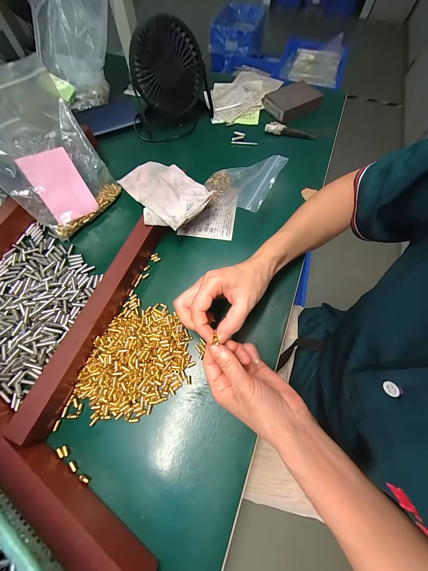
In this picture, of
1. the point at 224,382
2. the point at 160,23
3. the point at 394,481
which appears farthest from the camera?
the point at 160,23

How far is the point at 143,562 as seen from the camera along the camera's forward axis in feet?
0.621

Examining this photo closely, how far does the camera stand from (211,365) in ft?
0.759

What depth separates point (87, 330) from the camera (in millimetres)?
252

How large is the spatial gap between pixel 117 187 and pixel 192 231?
0.533 feet

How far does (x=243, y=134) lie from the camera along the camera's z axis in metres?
0.414

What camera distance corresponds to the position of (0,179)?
0.276 metres

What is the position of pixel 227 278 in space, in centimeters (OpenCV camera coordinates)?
(1.4, -0.7, 22.3)

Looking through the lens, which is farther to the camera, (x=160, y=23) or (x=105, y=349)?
(x=160, y=23)

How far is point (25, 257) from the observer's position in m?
0.328

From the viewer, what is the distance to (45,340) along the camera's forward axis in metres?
0.274

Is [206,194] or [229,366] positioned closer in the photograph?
[229,366]

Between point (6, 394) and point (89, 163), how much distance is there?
1.105 feet

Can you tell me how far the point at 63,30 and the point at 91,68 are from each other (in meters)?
0.058

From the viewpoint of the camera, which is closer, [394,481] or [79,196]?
[394,481]

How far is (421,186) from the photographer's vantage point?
0.208 meters

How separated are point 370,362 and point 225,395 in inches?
5.28

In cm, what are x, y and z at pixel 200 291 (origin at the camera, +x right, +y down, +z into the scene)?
(-1.3, 0.7, 21.8)

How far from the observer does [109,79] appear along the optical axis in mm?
475

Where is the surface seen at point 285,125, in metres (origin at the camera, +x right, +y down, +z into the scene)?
(0.137, -0.308, 0.409)

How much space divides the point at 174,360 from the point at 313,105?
1.749 ft

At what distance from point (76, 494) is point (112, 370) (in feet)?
0.377

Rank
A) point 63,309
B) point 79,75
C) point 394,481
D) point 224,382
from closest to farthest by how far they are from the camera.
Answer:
point 394,481
point 224,382
point 63,309
point 79,75
